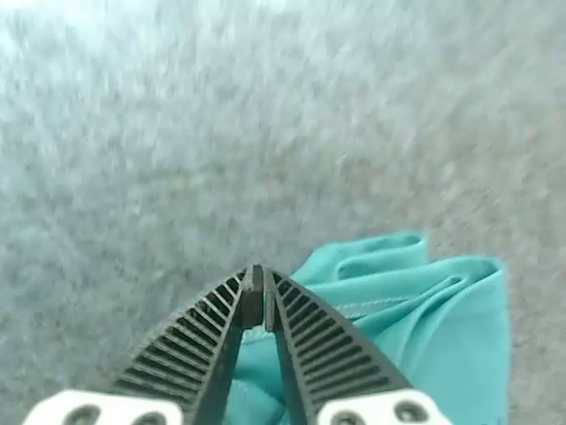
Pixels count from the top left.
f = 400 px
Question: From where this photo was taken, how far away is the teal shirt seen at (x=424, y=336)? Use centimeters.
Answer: 14.4 centimeters

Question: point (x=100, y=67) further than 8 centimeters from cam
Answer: yes

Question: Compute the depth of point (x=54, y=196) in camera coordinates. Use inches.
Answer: 6.0 inches

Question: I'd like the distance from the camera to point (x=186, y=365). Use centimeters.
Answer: 8.7 centimeters

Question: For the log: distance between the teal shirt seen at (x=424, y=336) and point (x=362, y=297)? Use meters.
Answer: 0.026 meters

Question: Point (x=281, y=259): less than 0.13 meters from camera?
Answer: no

